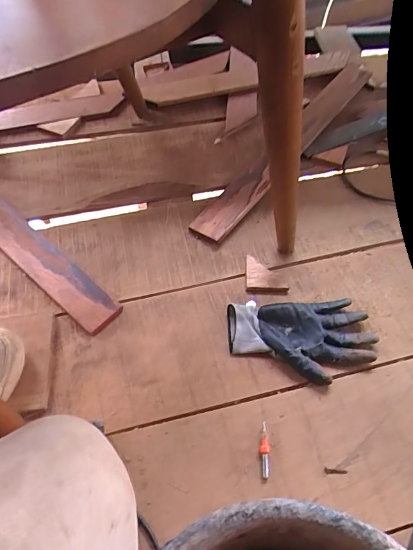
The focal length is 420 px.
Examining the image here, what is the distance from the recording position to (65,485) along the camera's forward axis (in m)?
0.259

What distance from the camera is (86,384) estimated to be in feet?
1.973

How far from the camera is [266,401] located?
0.583m

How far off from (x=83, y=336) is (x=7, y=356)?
0.359 feet

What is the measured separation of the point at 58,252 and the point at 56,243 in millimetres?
20

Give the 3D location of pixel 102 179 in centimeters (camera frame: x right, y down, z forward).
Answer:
(-19.9, -18.3, 80.0)

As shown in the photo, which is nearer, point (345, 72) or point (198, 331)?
point (198, 331)

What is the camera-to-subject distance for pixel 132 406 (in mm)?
584

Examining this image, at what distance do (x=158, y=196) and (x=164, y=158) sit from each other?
0.091m

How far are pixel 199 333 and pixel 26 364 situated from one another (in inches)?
9.93

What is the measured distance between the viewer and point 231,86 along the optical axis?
89.7cm

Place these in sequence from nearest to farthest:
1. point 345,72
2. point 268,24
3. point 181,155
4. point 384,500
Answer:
point 268,24
point 384,500
point 181,155
point 345,72

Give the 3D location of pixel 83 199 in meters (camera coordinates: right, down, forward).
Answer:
(-0.229, -0.141, 0.783)

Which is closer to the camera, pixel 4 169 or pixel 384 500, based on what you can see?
pixel 384 500

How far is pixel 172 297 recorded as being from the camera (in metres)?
0.671

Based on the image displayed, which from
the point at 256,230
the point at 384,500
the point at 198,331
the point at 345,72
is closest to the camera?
the point at 384,500

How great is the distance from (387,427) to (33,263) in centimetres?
59.0

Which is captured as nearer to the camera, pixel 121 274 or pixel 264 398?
pixel 264 398

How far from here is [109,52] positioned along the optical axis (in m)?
0.262

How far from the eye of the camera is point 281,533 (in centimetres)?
38.8

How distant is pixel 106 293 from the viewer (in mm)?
668

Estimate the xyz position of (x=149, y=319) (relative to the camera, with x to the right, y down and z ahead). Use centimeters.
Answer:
(-8.8, 6.9, 65.2)

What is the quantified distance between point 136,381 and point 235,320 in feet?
0.562
